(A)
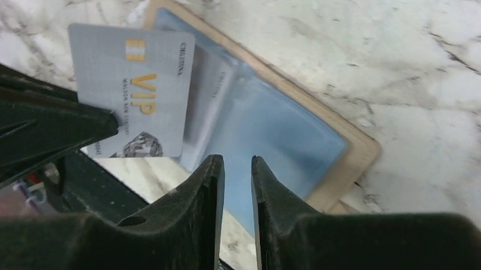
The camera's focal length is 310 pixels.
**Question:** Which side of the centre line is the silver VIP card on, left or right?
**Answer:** left

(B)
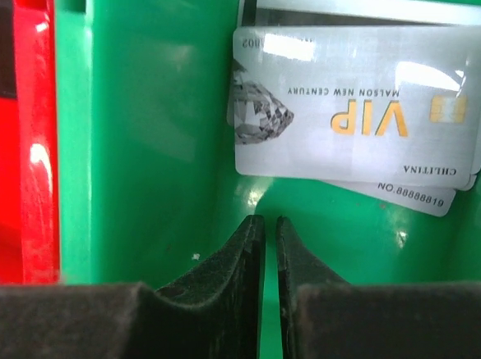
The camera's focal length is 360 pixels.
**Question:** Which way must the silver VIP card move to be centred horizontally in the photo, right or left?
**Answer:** left

